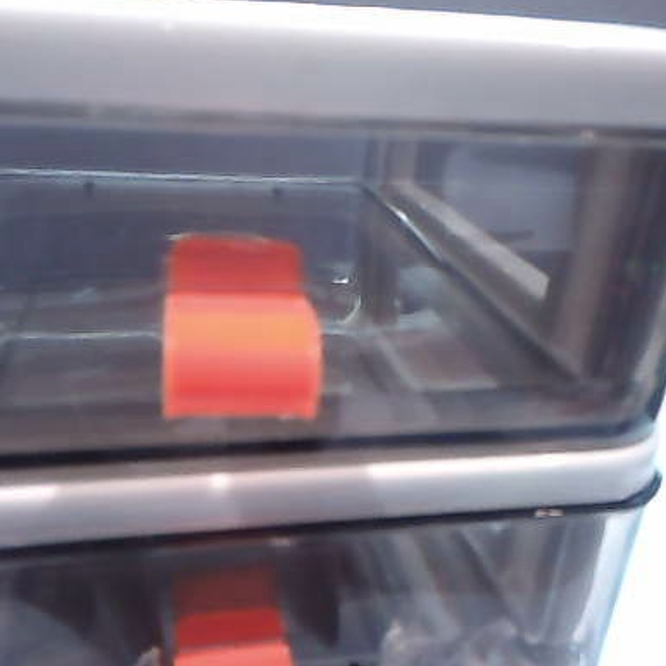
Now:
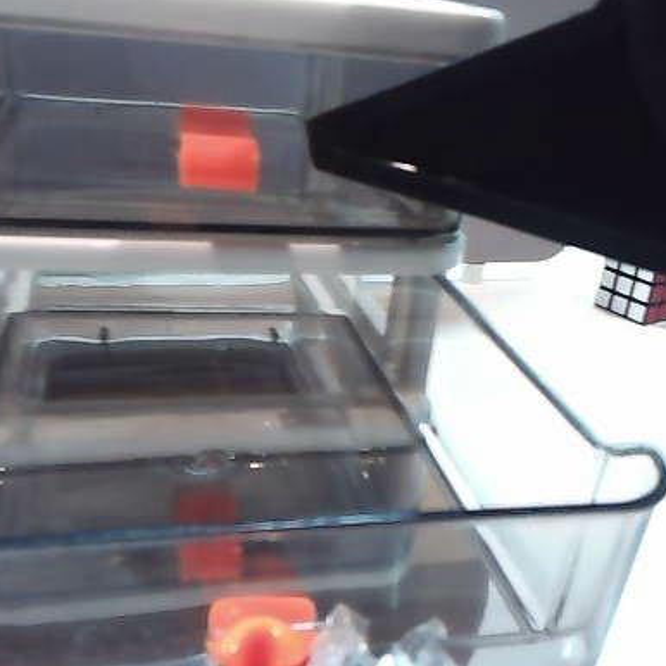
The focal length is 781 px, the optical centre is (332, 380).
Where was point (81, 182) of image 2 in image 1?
[51, 341]
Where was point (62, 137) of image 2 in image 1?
[14, 272]
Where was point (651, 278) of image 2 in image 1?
out of view
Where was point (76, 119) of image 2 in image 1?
[36, 243]
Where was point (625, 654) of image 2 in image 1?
out of view
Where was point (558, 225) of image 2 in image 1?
moved
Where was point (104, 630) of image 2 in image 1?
out of view
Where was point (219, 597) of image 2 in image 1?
out of view
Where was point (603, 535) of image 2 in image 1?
out of view
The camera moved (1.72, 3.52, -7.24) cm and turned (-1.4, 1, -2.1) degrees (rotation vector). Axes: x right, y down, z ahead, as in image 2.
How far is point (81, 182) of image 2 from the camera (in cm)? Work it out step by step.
Match in image 1: (51, 341)
Lens distortion: small
With the camera's turn undone = (51, 341) rotated by (1.4, -1, 2.1) degrees = (37, 311)
Shift in y = 311 - 182 = 129 px
Pixels from centre = 311 - 380 = -69 px
Depth = (focal length * move down - pixels from centre * move ahead) / shift = (781 * 3.52 - (-69) * (-7.24)) / 129 = (2749.12 - 499.56) / 129 = 2249.56 / 129 = 17.4 cm
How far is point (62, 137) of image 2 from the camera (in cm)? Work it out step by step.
Match in image 1: (14, 272)
Lens distortion: small
With the camera's turn undone = (14, 272) rotated by (1.4, -1, 2.1) degrees = (1, 240)
Shift in y = 240 - 137 = 103 px
Pixels from centre = 240 - 380 = -140 px
Depth = (focal length * move down - pixels from centre * move ahead) / shift = (781 * 3.52 - (-140) * (-7.24)) / 103 = (2749.12 - 1013.6) / 103 = 1735.52 / 103 = 16.8 cm
